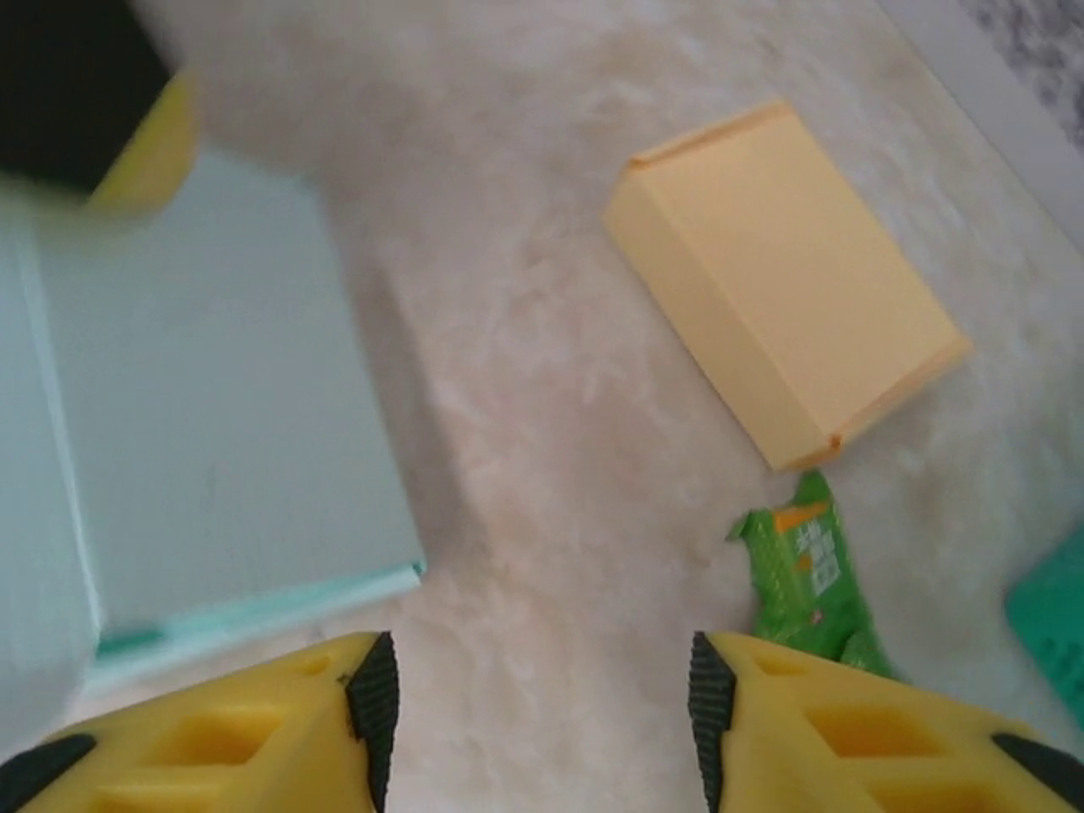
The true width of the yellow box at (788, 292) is 6 in.
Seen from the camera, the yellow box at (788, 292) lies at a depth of 11 in.
